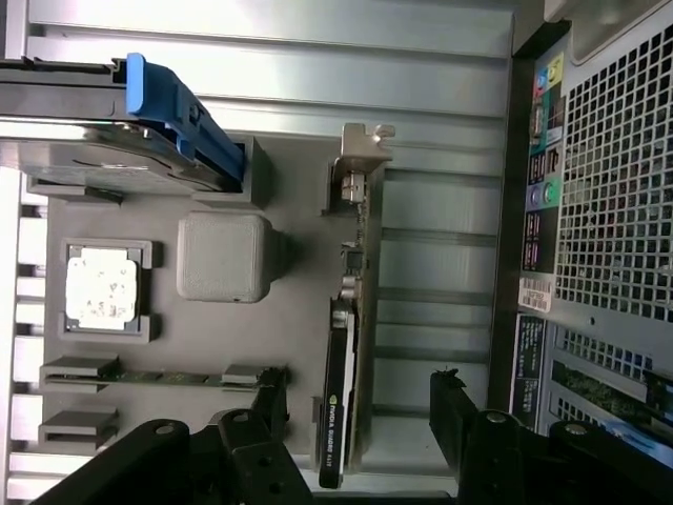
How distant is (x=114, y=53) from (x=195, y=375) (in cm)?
21.9

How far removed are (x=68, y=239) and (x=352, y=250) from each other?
0.184m

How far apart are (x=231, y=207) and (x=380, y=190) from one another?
0.096 m

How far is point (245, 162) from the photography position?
231 mm

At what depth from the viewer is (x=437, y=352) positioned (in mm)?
277

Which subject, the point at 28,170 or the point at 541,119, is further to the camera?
the point at 541,119

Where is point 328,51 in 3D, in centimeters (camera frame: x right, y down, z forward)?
(-0.5, -13.7, 27.3)

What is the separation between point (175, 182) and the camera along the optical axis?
201 millimetres

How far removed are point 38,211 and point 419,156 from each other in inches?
10.12

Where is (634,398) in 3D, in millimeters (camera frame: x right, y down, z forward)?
(120, 57, 165)

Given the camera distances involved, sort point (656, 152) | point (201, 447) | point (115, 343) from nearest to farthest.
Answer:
1. point (201, 447)
2. point (656, 152)
3. point (115, 343)

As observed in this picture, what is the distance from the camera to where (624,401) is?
175 mm

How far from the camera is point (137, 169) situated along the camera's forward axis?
17.0 centimetres

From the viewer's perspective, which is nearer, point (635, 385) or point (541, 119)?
point (635, 385)

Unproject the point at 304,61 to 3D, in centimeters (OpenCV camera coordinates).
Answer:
(-2.1, -13.0, 27.3)

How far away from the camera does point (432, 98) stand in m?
0.273

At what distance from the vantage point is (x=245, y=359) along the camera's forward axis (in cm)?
27.2

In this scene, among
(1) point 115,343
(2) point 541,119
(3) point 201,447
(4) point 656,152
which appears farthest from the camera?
(1) point 115,343

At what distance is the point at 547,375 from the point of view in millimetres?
257

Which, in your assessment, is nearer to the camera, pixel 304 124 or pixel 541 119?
pixel 541 119

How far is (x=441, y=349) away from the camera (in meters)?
0.277

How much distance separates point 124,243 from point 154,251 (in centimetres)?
1.8

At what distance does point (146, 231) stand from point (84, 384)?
0.100m
